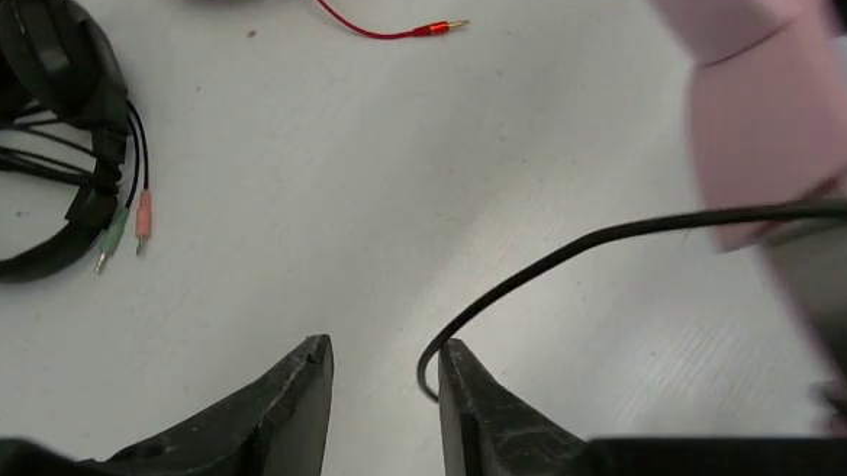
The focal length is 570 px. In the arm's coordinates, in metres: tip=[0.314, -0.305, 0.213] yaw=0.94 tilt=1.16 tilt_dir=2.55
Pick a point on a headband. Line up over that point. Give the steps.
Headband: pixel (763, 64)
Spot straight below the gripper: (429, 404)
Error right in the picture ≈ 0.071 m
Error up in the picture ≈ 0.036 m
Picture right, in the arm's axes = (cos(yaw), sin(yaw)) = (cos(0.94), sin(0.94)) = (0.590, 0.808)
Picture up, in the arm's axes = (-sin(yaw), cos(yaw)) = (-0.808, 0.590)
Move = error right * picture right + error up * picture up = 0.071 * (0.590, 0.808) + 0.036 * (-0.808, 0.590) = (0.013, 0.079) m
Target = tip + move = (0.314, -0.305) + (0.013, 0.079) = (0.327, -0.226) m
Distance to move = sqrt(0.013^2 + 0.079^2) = 0.080 m
Already lined up (within 0.02 m)? 0.080 >= 0.02, so no
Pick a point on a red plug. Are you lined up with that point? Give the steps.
Red plug: pixel (445, 26)
Spot straight below the gripper: (429, 404)
Error right in the picture ≈ 0.015 m
Error up in the picture ≈ 0.251 m
Picture right, in the arm's axes = (cos(yaw), sin(yaw)) = (cos(0.94), sin(0.94)) = (0.590, 0.808)
Picture up, in the arm's axes = (-sin(yaw), cos(yaw)) = (-0.808, 0.590)
Move = error right * picture right + error up * picture up = 0.015 * (0.590, 0.808) + 0.251 * (-0.808, 0.590) = (-0.194, 0.160) m
Target = tip + move = (0.314, -0.305) + (-0.194, 0.160) = (0.120, -0.145) m
Distance to move = sqrt((-0.194)^2 + 0.160^2) = 0.251 m
Lined up (within 0.02 m)? 0.251 >= 0.02, so no
